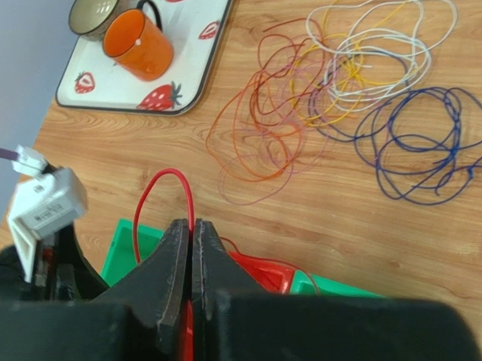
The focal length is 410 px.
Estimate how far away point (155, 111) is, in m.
0.660
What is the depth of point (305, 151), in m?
0.511
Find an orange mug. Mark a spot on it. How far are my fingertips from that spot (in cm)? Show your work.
Where the fingertips would meet: pixel (187, 226), depth ≈ 14.9 cm
Orange mug: pixel (137, 46), depth ≈ 62.0 cm
Ahead = object depth - fingertip depth = 62.0 - 14.9 = 47.1 cm
Right of the fingertips ≈ -7.9 cm
Down from the fingertips ≈ -22.0 cm
Straight-line distance = √(ahead² + right² + down²) = √(47.1² + (-7.9)² + (-22.0)²) = 52.6 cm
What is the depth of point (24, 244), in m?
0.277
